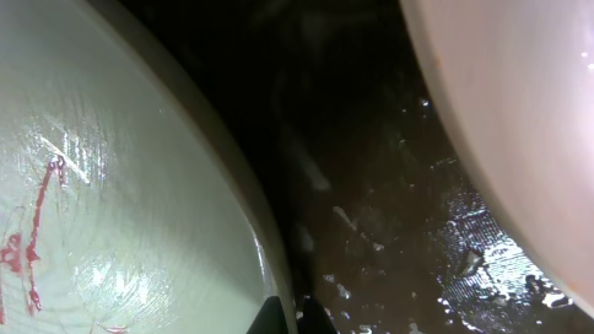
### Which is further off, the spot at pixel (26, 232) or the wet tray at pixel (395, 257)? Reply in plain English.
Farther: the spot at pixel (26, 232)

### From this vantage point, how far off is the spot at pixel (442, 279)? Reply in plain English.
About 8.5 centimeters from the camera.

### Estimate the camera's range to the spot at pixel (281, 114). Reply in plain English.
About 7.5 centimeters.

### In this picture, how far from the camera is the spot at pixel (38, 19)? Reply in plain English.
I'd say 7.3 centimeters.

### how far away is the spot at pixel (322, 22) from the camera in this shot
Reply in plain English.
It's roughly 6.5 centimeters from the lens.

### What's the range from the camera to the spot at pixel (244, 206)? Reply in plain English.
About 8.2 centimeters.

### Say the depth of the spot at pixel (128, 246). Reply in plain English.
Around 9.8 centimeters.

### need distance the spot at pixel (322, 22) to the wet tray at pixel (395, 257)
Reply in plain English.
5.0 centimeters or so.

